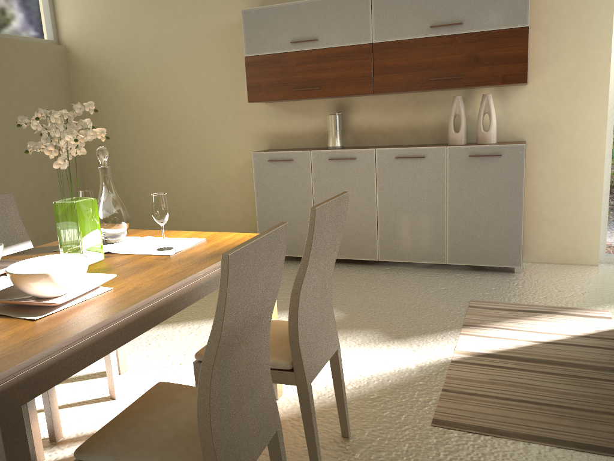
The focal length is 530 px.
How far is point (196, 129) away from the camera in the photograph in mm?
5413

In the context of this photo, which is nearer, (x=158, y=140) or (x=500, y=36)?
(x=500, y=36)

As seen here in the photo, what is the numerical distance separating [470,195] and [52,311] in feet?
11.2

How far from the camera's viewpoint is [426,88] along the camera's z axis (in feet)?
13.7

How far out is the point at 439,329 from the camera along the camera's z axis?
10.6 ft

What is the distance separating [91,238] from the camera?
2024 mm

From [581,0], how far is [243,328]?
395 cm

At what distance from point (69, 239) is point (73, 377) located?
3.95 ft

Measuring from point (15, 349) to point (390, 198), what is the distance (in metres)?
3.53

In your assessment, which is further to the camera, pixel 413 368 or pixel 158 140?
pixel 158 140

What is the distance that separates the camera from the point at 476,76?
4.02m

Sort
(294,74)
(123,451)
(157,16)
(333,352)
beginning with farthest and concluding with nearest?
(157,16) > (294,74) > (333,352) > (123,451)

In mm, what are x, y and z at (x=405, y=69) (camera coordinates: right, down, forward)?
(779, -1267, 4201)

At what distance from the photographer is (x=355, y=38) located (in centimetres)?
429

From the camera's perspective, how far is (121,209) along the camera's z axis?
2.35 metres

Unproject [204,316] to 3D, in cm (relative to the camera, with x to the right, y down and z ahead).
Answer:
(-71, 59, 366)

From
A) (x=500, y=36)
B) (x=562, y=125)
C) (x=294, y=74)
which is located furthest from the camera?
(x=294, y=74)

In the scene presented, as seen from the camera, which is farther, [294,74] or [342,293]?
[294,74]

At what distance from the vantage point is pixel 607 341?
9.59ft

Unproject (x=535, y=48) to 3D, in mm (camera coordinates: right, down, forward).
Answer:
(1780, -1411, 4137)

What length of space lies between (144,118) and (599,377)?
477 cm

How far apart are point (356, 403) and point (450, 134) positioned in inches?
102

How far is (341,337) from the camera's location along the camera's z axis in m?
3.19
